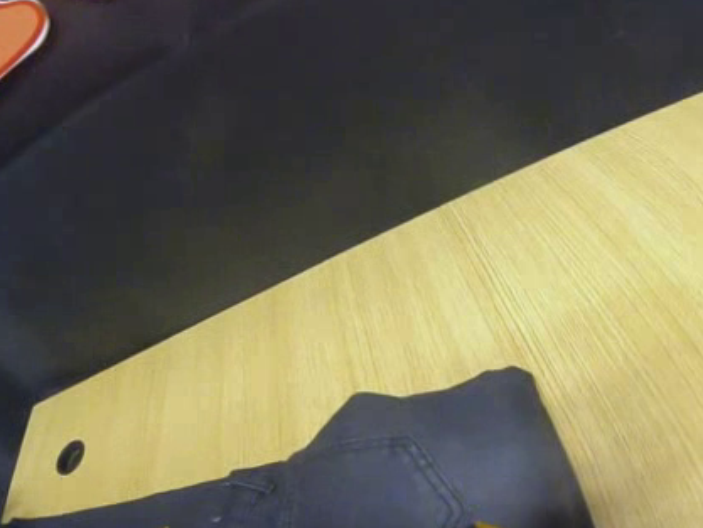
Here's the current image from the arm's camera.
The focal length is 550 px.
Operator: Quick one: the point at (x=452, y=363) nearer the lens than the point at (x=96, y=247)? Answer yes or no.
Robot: Yes.
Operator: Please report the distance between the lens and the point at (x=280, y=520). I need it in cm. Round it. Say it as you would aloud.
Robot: Thirty-two centimetres.
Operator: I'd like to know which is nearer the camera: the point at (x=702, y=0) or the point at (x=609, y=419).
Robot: The point at (x=609, y=419).
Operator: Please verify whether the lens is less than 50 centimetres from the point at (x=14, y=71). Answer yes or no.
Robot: Yes.
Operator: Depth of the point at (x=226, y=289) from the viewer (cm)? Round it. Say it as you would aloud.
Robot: Fifty-nine centimetres.
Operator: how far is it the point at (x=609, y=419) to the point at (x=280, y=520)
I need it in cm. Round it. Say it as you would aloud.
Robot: Twenty-three centimetres.
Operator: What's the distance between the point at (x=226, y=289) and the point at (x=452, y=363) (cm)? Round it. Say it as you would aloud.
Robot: Twenty-eight centimetres.
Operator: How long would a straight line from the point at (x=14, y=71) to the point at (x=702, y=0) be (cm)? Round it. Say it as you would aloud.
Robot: Sixty-two centimetres.
